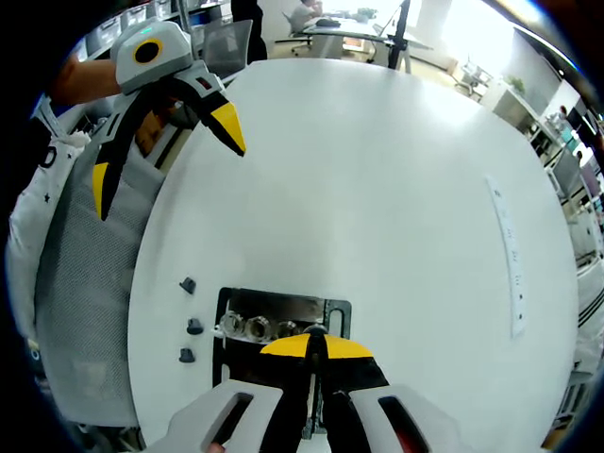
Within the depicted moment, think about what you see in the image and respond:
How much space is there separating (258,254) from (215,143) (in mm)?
211

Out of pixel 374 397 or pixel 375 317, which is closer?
pixel 374 397

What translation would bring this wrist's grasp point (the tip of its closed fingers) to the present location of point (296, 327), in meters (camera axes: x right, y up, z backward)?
(-0.015, -0.004, -0.016)

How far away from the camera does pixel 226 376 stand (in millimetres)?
161

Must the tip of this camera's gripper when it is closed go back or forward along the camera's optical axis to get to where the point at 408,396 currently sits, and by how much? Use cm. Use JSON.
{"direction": "back", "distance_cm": 8.0}

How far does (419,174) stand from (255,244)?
25.0cm

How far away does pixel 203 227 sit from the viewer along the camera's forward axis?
0.222 metres

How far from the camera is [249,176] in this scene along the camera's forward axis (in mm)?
249

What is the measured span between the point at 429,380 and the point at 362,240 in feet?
0.624

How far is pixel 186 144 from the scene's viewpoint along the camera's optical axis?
0.920ft

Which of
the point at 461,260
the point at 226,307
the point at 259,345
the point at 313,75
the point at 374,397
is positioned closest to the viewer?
the point at 374,397

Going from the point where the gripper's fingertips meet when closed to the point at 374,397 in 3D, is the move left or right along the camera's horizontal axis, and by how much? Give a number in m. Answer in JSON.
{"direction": "right", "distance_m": 0.016}

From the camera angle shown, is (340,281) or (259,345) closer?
(259,345)

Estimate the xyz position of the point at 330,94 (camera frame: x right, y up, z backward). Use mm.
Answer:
(40, 297, -331)

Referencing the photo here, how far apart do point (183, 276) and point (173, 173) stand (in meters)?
0.178

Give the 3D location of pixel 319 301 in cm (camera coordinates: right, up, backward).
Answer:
(0.6, -4.9, -15.4)

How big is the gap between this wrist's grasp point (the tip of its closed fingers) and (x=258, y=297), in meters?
0.057

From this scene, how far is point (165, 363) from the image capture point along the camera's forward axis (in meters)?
0.160

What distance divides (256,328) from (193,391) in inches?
5.56

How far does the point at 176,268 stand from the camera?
0.203 m

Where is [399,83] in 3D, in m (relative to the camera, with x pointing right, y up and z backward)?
(0.240, 0.425, -0.380)

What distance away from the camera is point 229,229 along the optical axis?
0.221 metres

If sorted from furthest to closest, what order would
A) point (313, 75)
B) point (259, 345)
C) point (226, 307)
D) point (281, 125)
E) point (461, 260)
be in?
point (313, 75), point (281, 125), point (461, 260), point (226, 307), point (259, 345)

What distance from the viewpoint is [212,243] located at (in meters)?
0.215

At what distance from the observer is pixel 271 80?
1.183ft

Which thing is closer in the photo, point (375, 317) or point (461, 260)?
point (375, 317)

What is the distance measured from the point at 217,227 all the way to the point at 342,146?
20.6 cm
